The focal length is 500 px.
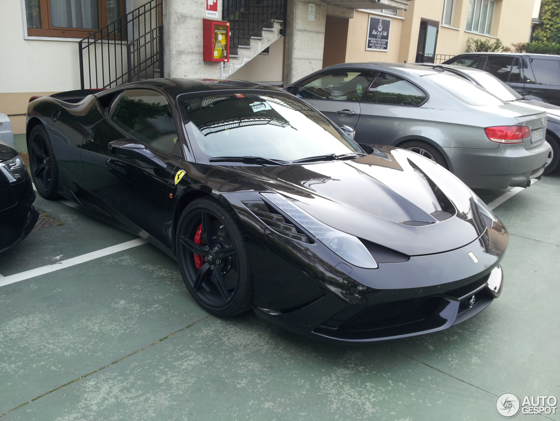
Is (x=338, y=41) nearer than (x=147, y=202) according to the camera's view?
No

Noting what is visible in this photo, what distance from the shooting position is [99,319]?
9.66ft

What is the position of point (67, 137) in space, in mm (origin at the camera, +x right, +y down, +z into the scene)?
(-1871, -638, 4355)

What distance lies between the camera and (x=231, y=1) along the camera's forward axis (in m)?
10.3

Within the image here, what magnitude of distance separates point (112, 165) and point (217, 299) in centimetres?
146

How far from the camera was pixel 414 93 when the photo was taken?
18.7ft

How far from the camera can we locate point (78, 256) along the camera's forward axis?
12.5 feet

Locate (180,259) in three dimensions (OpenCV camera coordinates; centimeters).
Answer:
(-65, 32, 321)

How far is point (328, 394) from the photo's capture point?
2383 millimetres

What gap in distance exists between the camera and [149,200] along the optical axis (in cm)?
342

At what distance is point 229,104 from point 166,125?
18.8 inches

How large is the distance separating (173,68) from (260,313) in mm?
7338

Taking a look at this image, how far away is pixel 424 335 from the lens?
248 centimetres

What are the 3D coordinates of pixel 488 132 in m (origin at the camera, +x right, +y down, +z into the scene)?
(2.14, -0.80, 5.09)

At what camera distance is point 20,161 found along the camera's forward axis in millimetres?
3553

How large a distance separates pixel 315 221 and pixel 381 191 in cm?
62

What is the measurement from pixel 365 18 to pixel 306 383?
14410mm

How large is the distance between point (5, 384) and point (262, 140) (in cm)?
205

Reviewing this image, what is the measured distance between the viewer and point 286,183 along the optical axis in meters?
2.89

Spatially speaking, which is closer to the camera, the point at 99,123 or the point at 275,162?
the point at 275,162

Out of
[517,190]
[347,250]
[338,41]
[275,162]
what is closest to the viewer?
[347,250]

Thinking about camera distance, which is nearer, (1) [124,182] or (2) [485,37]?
(1) [124,182]

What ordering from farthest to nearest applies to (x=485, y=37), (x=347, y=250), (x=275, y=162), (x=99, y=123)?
(x=485, y=37) > (x=99, y=123) > (x=275, y=162) > (x=347, y=250)
